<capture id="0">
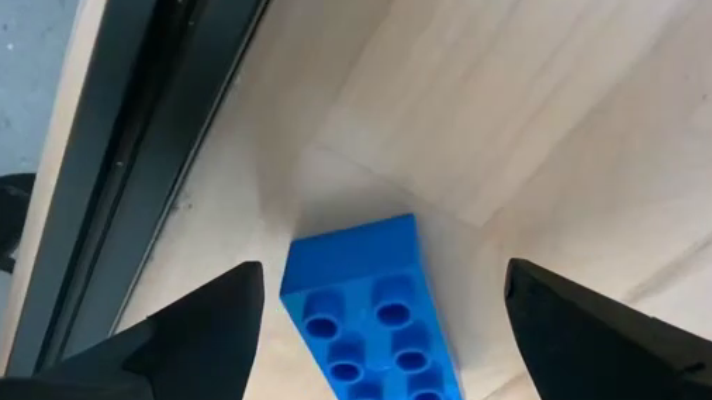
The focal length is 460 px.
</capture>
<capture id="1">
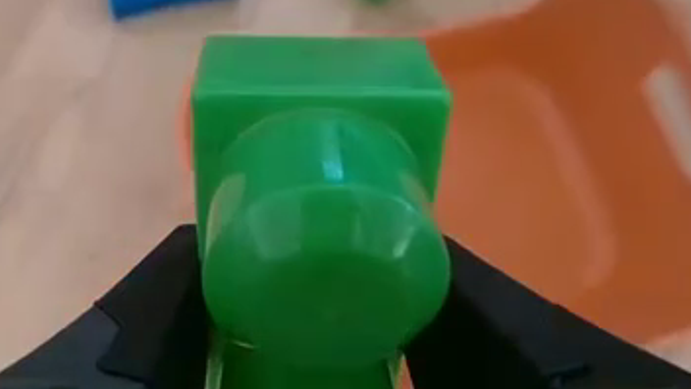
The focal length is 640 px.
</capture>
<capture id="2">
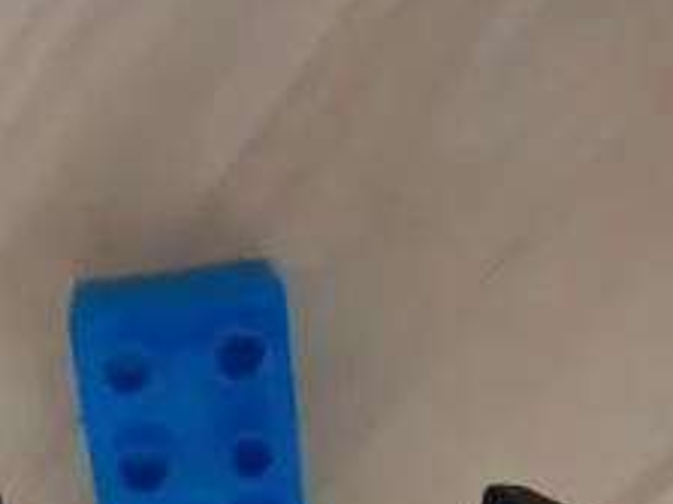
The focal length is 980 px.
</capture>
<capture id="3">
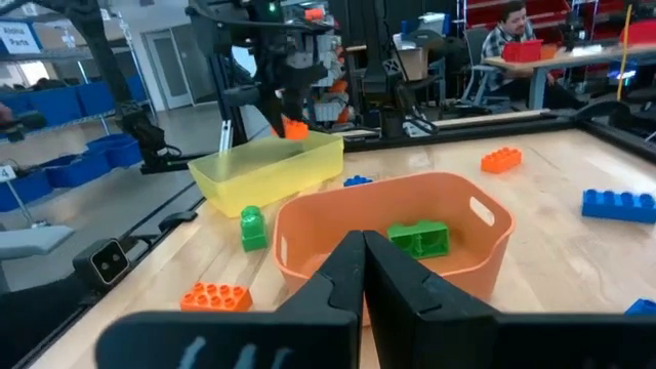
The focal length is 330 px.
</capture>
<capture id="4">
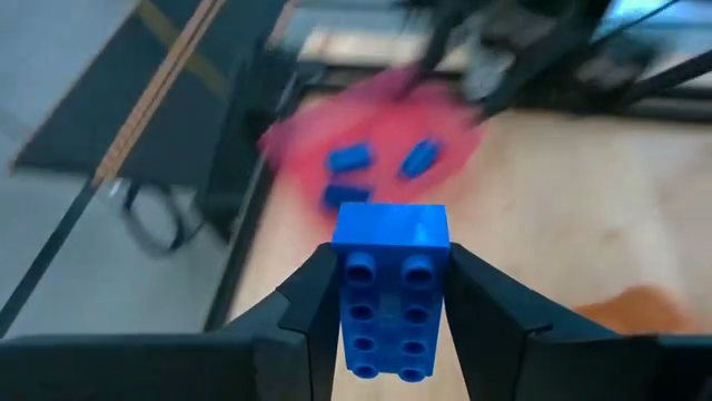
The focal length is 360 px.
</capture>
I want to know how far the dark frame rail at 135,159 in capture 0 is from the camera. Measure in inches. Roughly 3.4 in
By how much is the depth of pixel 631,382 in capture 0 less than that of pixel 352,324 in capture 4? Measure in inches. 1.5 in
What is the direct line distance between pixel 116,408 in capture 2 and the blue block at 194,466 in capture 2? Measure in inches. Roughly 0.6 in
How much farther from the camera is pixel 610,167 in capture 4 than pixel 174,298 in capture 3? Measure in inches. 6.1 in
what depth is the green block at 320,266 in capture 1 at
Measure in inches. Roughly 2.8 in
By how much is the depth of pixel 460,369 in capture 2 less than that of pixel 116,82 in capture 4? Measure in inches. 68.4 in
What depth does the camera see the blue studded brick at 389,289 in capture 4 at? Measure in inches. Roughly 3.9 in
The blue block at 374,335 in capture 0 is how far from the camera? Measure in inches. Roughly 4.1 in
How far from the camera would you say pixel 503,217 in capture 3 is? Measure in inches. Roughly 11.3 in
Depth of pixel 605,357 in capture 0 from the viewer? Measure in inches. Roughly 3.0 in
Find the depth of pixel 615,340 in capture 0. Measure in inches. Roughly 2.8 in
